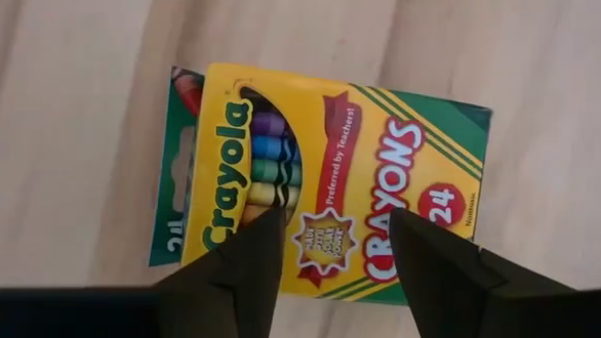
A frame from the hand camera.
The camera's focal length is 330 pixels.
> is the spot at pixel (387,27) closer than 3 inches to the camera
no
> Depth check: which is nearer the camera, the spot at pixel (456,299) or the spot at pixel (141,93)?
spot at pixel (456,299)
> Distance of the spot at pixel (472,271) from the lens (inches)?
2.5
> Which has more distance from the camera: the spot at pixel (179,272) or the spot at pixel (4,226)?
spot at pixel (4,226)
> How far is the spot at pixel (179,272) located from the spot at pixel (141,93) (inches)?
3.1
